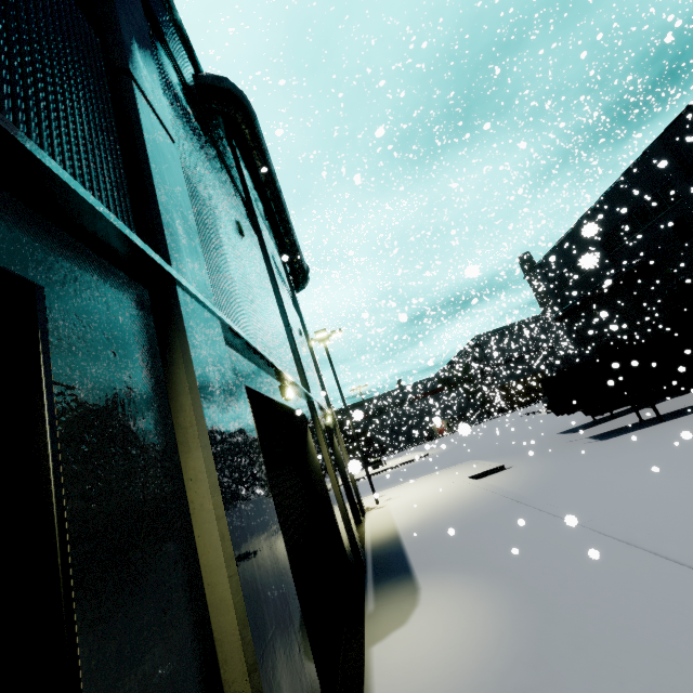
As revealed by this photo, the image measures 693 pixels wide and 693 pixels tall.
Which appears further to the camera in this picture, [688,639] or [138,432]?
[688,639]

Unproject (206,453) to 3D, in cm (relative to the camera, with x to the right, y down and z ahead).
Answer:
(-101, 77, 249)

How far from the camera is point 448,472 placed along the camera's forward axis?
67.5 feet

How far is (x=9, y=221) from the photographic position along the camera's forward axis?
66.0 inches

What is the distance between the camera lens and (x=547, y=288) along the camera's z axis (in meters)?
37.2

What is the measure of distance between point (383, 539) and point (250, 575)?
10.6 metres

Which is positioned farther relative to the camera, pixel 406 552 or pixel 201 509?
pixel 406 552

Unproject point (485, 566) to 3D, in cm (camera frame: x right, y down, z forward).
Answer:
(290, 460, 723)

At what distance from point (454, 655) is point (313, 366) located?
556 inches

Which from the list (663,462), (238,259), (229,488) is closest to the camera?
(229,488)

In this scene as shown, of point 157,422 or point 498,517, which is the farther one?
point 498,517

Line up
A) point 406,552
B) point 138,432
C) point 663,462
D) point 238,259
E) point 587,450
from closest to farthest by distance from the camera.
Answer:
point 138,432 → point 238,259 → point 406,552 → point 663,462 → point 587,450

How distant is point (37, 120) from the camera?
7.06ft

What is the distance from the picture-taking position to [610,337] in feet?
103

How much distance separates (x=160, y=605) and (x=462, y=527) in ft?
33.3

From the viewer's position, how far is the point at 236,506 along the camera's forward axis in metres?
2.62

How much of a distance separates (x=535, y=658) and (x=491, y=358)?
68.8 m

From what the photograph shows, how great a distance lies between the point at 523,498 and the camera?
10.7 m

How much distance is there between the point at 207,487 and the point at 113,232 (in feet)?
5.86

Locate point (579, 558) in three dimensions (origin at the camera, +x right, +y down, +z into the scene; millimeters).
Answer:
(4246, 3852, 6305)

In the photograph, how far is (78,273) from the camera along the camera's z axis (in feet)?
6.73

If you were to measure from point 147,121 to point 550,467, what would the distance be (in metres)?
17.1

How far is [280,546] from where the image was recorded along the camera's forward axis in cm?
396
